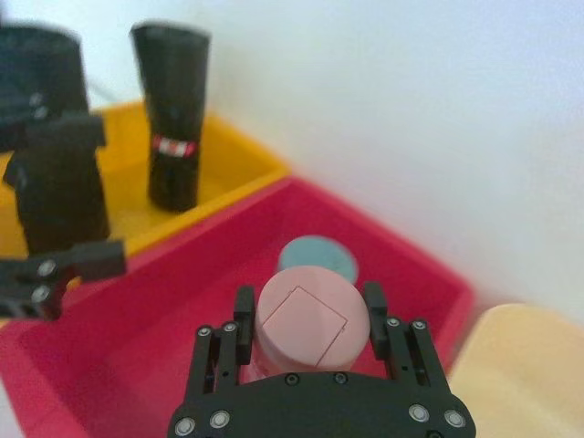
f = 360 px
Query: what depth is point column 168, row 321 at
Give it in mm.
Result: 258
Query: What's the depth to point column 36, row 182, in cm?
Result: 23.5
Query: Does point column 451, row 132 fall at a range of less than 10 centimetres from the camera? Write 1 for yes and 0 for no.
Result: 0
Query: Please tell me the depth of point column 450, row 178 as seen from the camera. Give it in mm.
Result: 262
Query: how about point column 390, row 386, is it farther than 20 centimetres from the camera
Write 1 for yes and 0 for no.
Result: 0
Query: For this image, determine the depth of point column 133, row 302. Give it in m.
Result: 0.223
